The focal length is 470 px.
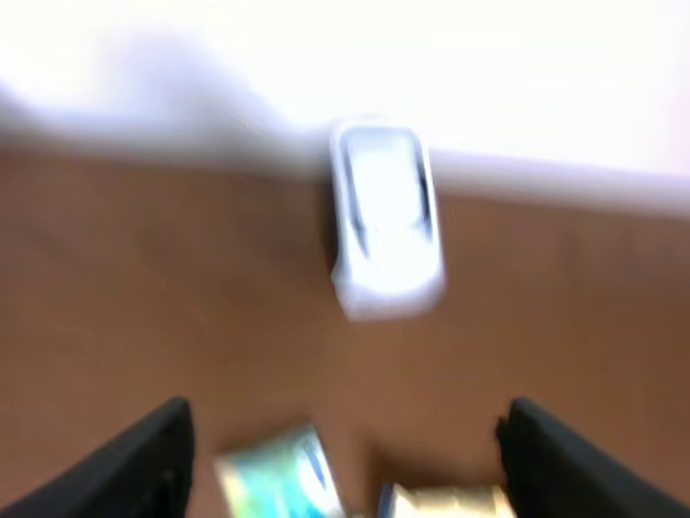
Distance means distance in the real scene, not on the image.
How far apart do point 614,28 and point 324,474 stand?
1.261ft

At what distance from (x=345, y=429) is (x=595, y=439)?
242 millimetres

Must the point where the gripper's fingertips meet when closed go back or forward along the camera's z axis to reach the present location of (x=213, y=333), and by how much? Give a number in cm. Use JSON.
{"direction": "forward", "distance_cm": 27.0}

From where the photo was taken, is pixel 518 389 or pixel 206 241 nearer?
pixel 206 241

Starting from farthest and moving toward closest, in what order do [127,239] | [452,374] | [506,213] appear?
[506,213] > [452,374] > [127,239]

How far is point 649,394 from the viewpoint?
0.47m

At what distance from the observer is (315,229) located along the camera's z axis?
42.3 centimetres

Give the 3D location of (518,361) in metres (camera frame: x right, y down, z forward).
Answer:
(0.162, 0.096, 0.435)

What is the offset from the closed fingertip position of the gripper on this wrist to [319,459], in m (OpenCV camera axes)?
(-0.017, 0.107, 0.231)

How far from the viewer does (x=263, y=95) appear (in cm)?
36.5

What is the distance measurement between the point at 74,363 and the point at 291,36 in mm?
273

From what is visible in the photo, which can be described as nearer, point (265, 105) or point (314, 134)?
point (265, 105)

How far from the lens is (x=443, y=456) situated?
1.253 feet

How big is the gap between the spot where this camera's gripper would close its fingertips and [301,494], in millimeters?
255

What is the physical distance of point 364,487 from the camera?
0.36 m

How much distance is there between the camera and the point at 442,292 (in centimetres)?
43.8

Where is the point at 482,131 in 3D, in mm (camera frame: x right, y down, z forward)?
(132, -122, 449)

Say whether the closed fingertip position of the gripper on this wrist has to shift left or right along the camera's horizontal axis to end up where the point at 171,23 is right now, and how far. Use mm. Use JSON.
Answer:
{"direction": "left", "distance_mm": 108}

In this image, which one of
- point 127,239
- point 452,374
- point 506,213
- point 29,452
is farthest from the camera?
point 506,213

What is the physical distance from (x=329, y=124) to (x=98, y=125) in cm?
18.9

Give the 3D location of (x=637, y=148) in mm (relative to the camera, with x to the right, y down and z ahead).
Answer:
(327, -123, 518)

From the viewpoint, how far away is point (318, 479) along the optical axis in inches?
12.63

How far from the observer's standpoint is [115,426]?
322 millimetres

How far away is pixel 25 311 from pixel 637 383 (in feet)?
1.80

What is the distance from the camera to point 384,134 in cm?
37.8

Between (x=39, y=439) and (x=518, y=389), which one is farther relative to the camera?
(x=518, y=389)

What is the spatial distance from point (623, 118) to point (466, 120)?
0.546 feet
